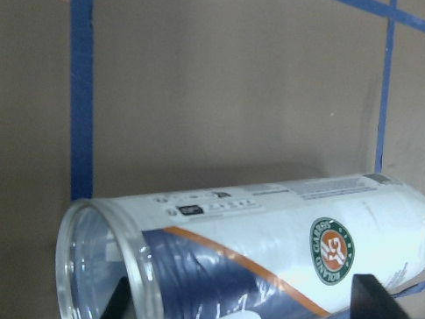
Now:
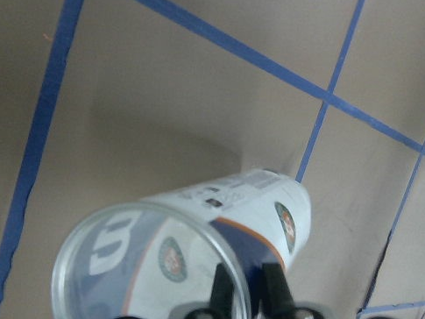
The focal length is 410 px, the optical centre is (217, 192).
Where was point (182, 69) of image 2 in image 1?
[228, 10]
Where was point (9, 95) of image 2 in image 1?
[34, 84]
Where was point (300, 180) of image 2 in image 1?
[383, 121]
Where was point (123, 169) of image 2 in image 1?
[190, 151]
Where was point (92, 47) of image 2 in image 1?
[118, 1]
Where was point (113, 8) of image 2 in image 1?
out of view
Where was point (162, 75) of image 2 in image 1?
[207, 22]
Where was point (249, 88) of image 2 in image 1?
[306, 18]
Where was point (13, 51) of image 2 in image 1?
[24, 24]
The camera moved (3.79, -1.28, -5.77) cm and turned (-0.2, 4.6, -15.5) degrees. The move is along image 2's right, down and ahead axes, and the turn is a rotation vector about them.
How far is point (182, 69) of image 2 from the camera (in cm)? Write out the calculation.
In image 1: (228, 10)
Lens distortion: small
With the camera's turn undone = (228, 10) rotated by (0.2, -4.6, 15.5) degrees = (244, 14)
Disparity in x = 244 - 182 = 62 px
Pixels from centre = 244 - 217 = 27 px
Depth = (focal length * move right - pixels from centre * move ahead) / disparity = (410 * 3.79 - 27 * (-5.77)) / 62 = (1553.9 - (-155.79)) / 62 = 1709.69 / 62 = 27.6 cm
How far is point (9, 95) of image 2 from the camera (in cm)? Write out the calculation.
In image 1: (34, 84)
Lens distortion: small
With the camera's turn undone = (34, 84) rotated by (0.2, -4.6, 15.5) degrees = (31, 27)
Disparity in y = 27 - 95 = -68 px
Pixels from centre = 27 - 192 = -165 px
Depth = (focal length * move down - pixels from centre * move ahead) / disparity = (410 * (-1.28) - (-165) * (-5.77)) / (-68) = (-524.8 - 952.05) / (-68) = -1476.85 / (-68) = 21.7 cm
